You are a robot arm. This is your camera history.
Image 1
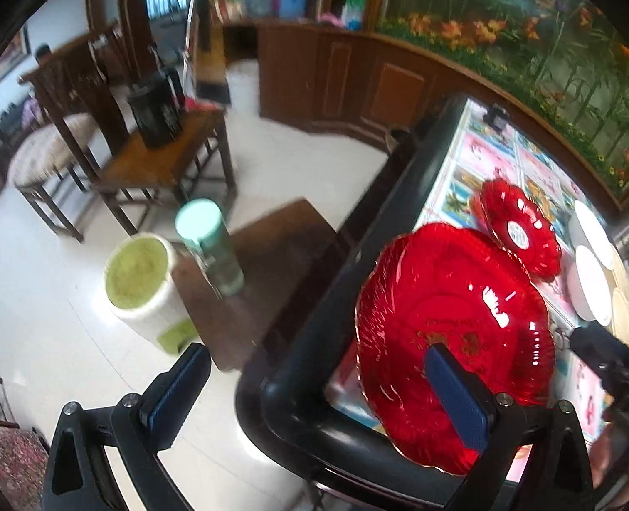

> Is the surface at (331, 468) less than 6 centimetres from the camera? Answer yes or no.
No
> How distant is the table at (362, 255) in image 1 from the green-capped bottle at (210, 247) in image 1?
19 centimetres
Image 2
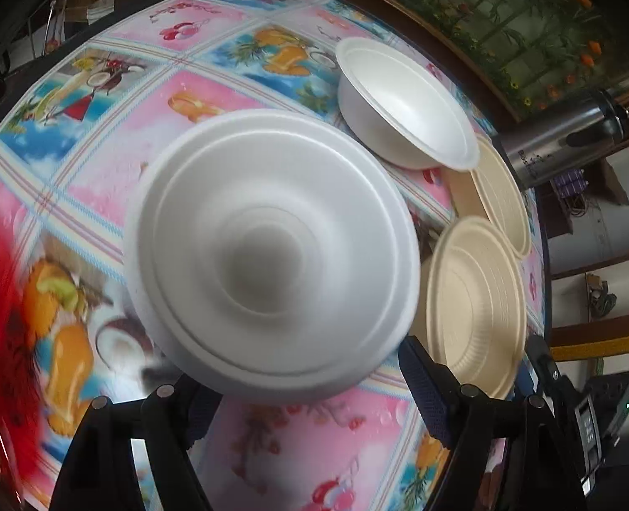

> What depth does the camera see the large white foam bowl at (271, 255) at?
12 centimetres
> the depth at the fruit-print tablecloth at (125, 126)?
12 centimetres
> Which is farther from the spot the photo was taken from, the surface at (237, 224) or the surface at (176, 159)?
The surface at (237, 224)
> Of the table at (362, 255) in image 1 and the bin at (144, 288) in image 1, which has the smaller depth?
The table
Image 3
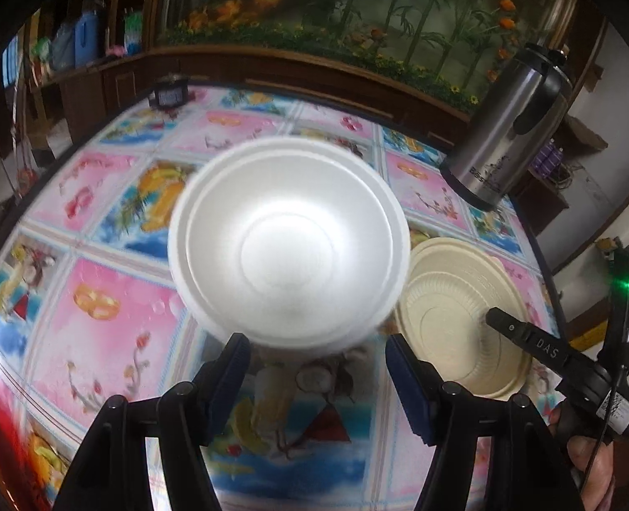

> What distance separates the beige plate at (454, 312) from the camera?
21 centimetres
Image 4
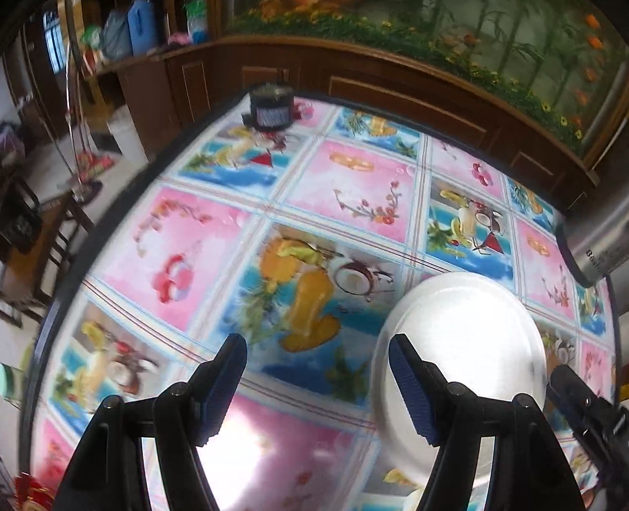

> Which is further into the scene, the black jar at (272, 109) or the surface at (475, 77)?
The surface at (475, 77)
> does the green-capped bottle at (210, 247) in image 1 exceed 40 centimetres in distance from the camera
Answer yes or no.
No
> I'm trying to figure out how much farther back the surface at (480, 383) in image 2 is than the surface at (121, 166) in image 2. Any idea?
4 centimetres
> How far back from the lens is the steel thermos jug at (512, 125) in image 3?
24 centimetres
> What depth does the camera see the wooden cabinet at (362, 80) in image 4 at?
83 centimetres
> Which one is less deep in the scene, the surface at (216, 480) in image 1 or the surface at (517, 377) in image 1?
The surface at (517, 377) in image 1
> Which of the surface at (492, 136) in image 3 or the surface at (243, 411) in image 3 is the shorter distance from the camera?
The surface at (243, 411) in image 3
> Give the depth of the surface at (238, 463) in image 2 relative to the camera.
10 centimetres
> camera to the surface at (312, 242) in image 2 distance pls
13 centimetres
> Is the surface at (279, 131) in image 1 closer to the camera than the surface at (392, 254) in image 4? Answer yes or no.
No
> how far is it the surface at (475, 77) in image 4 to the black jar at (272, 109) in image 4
92 centimetres
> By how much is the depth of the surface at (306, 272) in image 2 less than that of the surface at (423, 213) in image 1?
13 centimetres
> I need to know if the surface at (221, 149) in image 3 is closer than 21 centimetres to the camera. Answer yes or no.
No
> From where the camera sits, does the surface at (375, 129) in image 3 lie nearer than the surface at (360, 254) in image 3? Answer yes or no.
No
